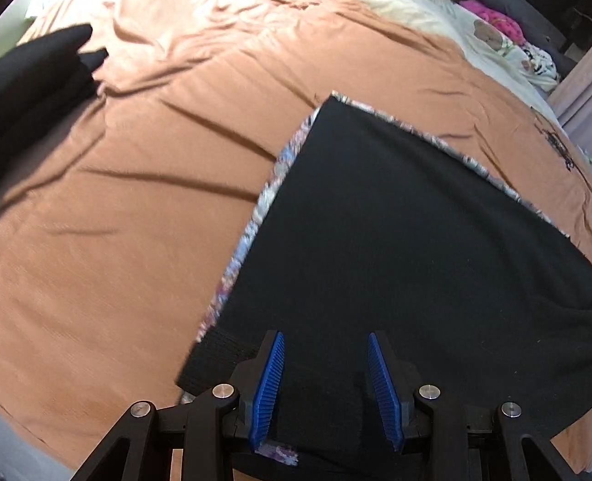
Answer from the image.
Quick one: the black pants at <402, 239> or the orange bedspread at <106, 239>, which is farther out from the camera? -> the black pants
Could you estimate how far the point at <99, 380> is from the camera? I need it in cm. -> 10.6 cm
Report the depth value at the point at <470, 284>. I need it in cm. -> 18.0 cm
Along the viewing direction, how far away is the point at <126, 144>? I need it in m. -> 0.190 m
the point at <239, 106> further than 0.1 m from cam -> yes
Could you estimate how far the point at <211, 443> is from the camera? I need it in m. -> 0.051 m
